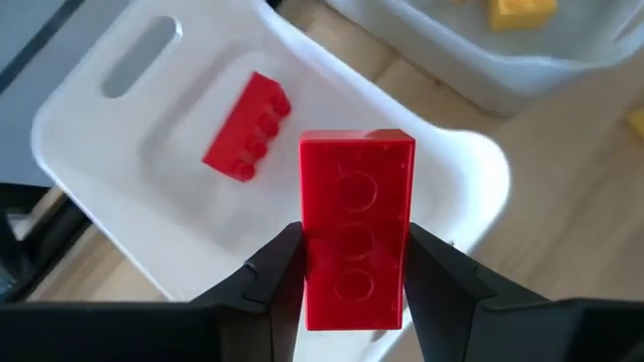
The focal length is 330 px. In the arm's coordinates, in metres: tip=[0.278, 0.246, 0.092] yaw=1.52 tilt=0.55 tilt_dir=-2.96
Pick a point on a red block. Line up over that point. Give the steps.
Red block: at (356, 162)
Where the gripper would land: (354, 240)
Offset right in the image ≈ 0.003 m
Offset up in the image ≈ 0.021 m
Image right, in the arm's axes = (cos(yaw), sin(yaw)) = (cos(1.52), sin(1.52)) = (0.051, 0.999)
Image up, in the arm's axes = (-sin(yaw), cos(yaw)) = (-0.999, 0.051)
Move = offset right × image right + offset up × image up = 0.003 × (0.051, 0.999) + 0.021 × (-0.999, 0.051) = (-0.021, 0.004) m
New position = tip + move = (0.278, 0.246) + (-0.021, 0.004) = (0.257, 0.250) m
Length of the move = √((-0.021)² + 0.004²) = 0.021 m
Lined up to begin with (within 0.02 m)? 0.021 ≥ 0.02, so no
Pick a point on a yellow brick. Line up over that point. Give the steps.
Yellow brick: at (515, 14)
Where the gripper would land: (354, 240)
Offset right in the image ≈ 0.098 m
Offset up in the image ≈ 0.137 m
Image right, in the arm's axes = (cos(yaw), sin(yaw)) = (cos(1.52), sin(1.52)) = (0.051, 0.999)
Image up, in the arm's axes = (-sin(yaw), cos(yaw)) = (-0.999, 0.051)
Move = offset right × image right + offset up × image up = 0.098 × (0.051, 0.999) + 0.137 × (-0.999, 0.051) = (-0.132, 0.105) m
New position = tip + move = (0.278, 0.246) + (-0.132, 0.105) = (0.146, 0.351) m
Length of the move = √((-0.132)² + 0.105²) = 0.169 m
Lined up to begin with (within 0.02 m)? 0.169 ≥ 0.02, so no
